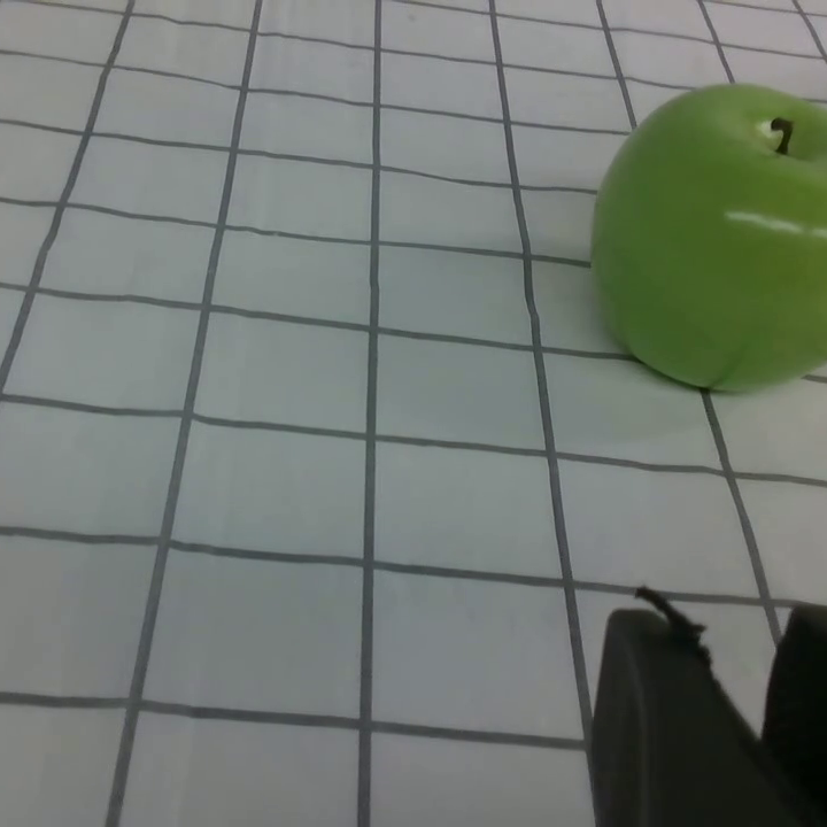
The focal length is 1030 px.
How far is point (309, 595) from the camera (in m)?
0.24
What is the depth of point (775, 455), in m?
0.28
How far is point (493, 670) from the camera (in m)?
0.23
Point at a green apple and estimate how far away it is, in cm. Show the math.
Pixel: (749, 234)
Edge pixels: (698, 388), (794, 97)
Apparent span = √((794 − 698)² + (388 − 97)²) = 306 px
Real span ≈ 7.9 cm
Depth = focal length × real span / apparent span = 1030 × 7.9 / 306 = 26.6 cm
